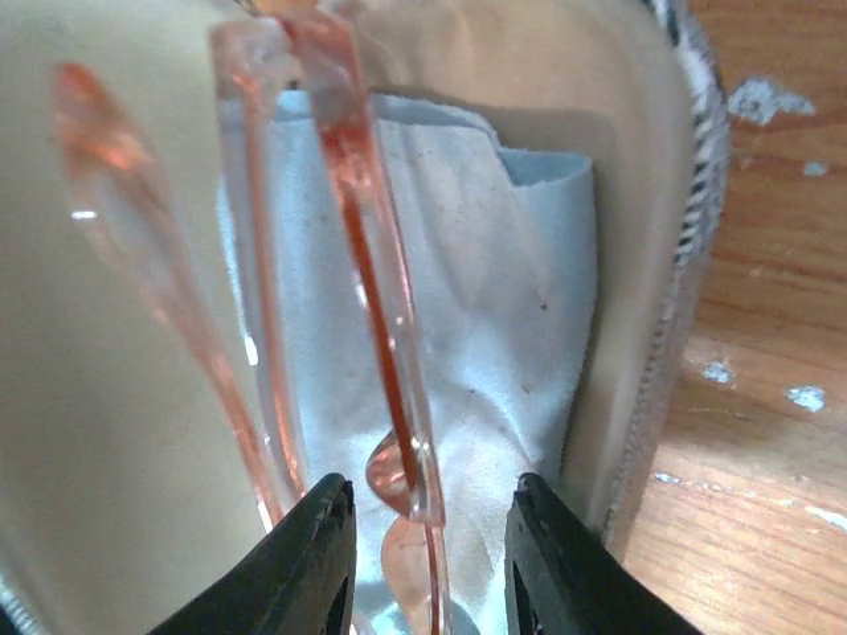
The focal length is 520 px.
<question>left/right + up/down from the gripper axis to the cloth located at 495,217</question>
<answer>Move the gripper 0.4 inches to the right and 1.9 inches up.</answer>
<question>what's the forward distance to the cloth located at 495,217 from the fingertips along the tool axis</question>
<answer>Roughly 0.5 inches ahead of the tips.</answer>
